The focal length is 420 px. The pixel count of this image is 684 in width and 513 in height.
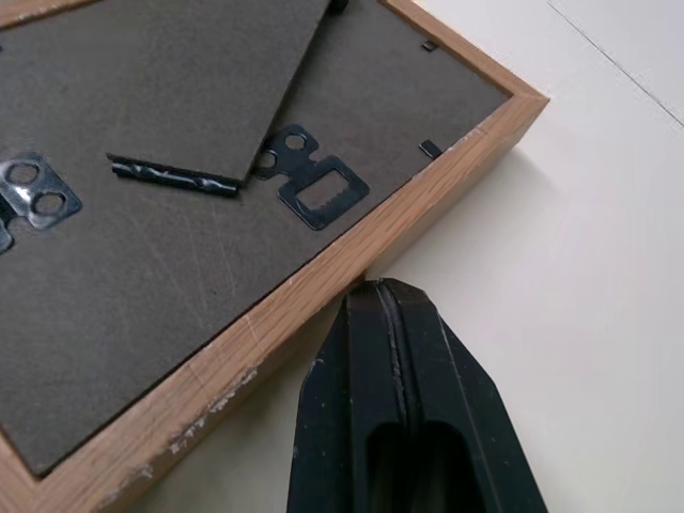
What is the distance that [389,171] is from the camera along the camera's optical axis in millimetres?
107

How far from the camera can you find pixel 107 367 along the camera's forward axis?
7.3cm

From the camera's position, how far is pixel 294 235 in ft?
0.305

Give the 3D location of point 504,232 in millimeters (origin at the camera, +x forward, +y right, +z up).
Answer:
(129, 52, 7)

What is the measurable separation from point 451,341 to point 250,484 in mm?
50

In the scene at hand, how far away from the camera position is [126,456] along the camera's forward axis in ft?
0.218

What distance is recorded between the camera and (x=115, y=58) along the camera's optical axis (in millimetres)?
109

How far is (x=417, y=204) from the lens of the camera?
0.333 ft

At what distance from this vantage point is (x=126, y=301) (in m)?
0.080

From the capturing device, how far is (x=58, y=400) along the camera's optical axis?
69mm

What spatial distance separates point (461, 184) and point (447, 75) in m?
0.040

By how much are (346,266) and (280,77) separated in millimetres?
58

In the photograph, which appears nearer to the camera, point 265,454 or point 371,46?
point 265,454

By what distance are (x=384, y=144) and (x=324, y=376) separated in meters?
0.068

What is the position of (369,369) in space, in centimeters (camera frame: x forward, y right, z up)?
(6.4, 0.5, -1.7)

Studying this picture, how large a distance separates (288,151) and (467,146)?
0.049 metres

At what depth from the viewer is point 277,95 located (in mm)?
110

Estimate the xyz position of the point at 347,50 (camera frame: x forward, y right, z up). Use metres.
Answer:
(0.126, 0.003, 0.062)

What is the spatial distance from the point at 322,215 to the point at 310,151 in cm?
2.0

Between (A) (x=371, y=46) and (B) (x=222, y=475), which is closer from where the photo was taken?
(B) (x=222, y=475)

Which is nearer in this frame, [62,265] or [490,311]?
[62,265]
